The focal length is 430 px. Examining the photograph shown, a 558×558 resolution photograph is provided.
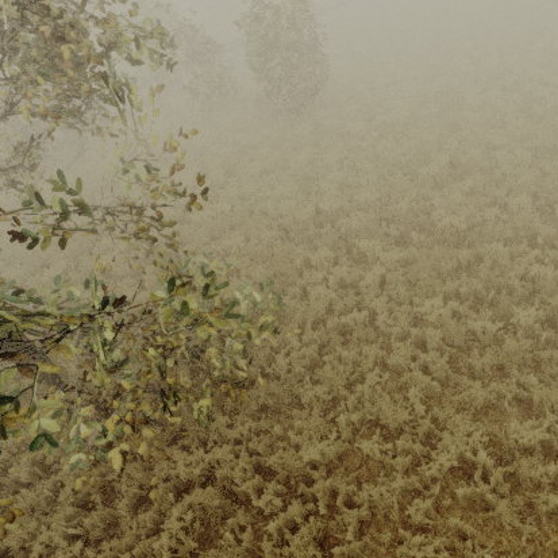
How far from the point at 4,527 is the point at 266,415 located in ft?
17.1

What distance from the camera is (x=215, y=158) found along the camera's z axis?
15904 millimetres

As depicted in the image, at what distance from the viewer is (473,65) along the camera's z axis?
1629 cm

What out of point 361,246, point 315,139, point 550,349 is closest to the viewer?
point 550,349

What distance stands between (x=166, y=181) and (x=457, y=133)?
32.3 feet

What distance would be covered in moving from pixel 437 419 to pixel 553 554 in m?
2.20

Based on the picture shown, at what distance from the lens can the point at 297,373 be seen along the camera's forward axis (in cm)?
777

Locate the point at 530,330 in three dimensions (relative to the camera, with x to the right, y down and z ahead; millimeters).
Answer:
(3944, 805, 6286)

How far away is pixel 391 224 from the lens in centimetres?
998

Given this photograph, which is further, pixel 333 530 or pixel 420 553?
pixel 333 530

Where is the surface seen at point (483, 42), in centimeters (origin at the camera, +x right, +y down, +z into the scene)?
(889, -1023, 1803)

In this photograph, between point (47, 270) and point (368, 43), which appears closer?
point (47, 270)

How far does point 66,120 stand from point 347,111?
11.9 m

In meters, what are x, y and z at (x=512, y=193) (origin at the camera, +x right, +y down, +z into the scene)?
(5.48, -1.99, 9.52)

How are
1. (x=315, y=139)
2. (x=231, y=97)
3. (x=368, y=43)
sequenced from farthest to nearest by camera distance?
(x=368, y=43) → (x=231, y=97) → (x=315, y=139)

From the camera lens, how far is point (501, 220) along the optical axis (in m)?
8.72

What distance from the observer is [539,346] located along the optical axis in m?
6.68

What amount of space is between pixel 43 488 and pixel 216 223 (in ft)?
23.3

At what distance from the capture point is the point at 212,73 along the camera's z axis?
19444 millimetres

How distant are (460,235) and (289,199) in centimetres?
500

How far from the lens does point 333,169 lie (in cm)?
1324

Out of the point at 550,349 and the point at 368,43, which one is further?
the point at 368,43

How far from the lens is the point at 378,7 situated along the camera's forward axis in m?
28.2
